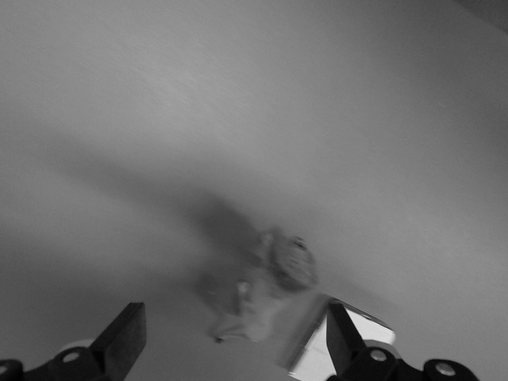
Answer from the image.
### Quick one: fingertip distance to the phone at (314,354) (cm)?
18.5

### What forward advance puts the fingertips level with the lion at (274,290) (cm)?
7.0

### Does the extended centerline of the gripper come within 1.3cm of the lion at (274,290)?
nope

